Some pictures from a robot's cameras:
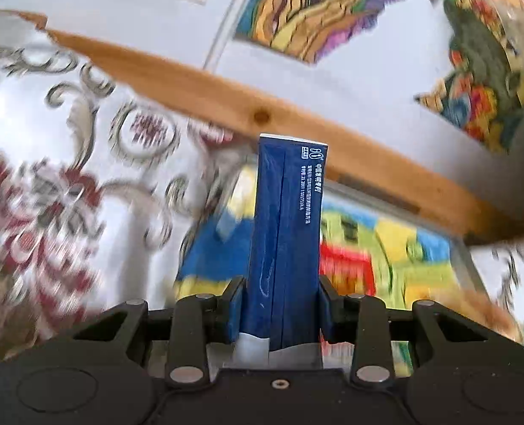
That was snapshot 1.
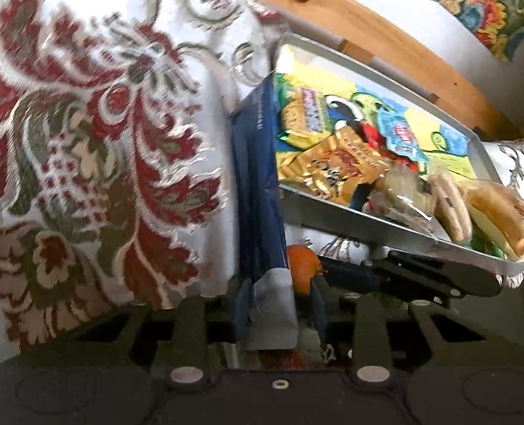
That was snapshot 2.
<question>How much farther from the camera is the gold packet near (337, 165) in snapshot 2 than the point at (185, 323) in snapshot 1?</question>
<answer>17.8 cm</answer>
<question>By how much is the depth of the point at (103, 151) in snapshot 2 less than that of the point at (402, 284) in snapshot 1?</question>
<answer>22.8 cm</answer>
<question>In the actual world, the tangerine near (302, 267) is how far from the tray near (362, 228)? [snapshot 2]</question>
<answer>Roughly 8.1 cm</answer>
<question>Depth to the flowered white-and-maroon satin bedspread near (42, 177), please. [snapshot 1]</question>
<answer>Roughly 18.0 cm</answer>
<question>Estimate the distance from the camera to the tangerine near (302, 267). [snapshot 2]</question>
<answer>Roughly 17.6 cm</answer>
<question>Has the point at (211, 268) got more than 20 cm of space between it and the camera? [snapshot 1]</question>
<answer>Yes</answer>
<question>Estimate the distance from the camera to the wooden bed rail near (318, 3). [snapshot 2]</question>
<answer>Roughly 32.1 cm</answer>
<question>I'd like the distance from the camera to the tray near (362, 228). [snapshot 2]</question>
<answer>Roughly 23.4 cm</answer>
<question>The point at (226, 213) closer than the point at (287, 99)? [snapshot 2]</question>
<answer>Yes</answer>
